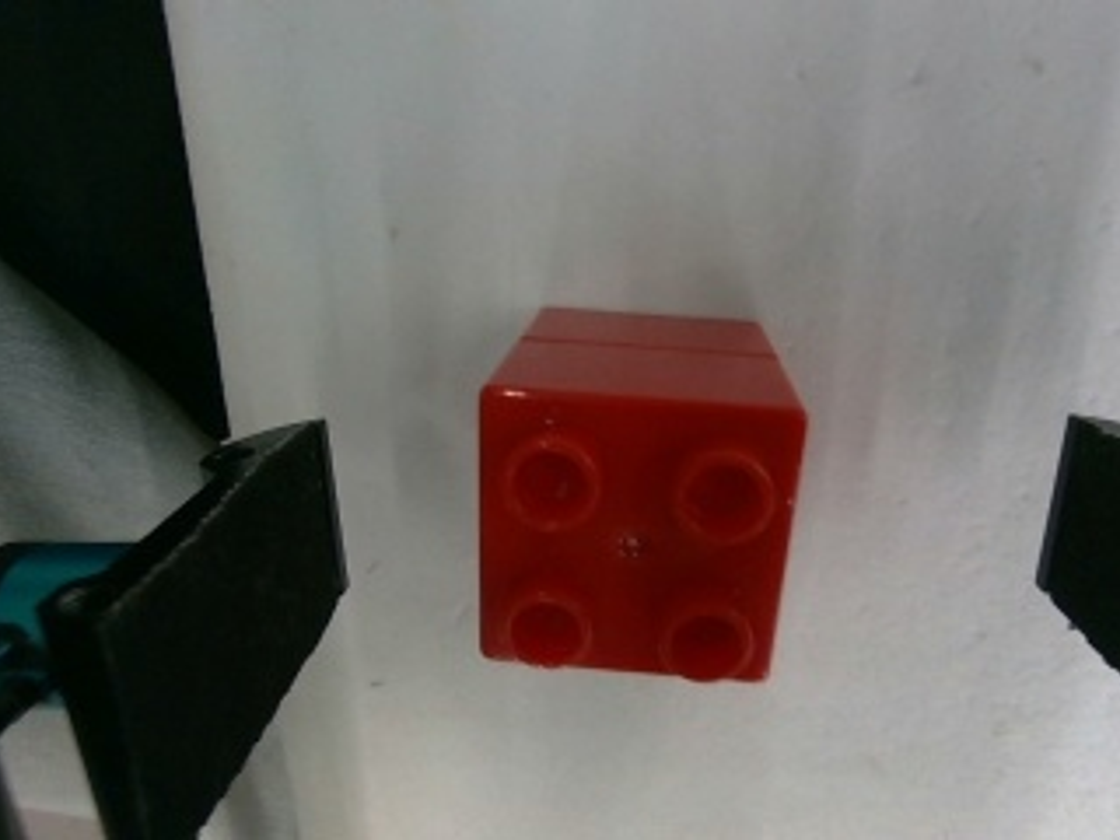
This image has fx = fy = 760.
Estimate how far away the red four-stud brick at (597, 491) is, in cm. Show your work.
Real size ≈ 3.0 cm
Edges: (481, 483), (792, 505)
Size in the image = sqrt((792 - 481)^2 + (505 - 483)^2) = 312 px
Distance = focal length * real size / size in the image = 760 * 3.0 / 312 = 7.3 cm
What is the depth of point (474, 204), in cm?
10.4
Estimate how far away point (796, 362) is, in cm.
11.0
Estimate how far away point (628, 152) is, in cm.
10.1
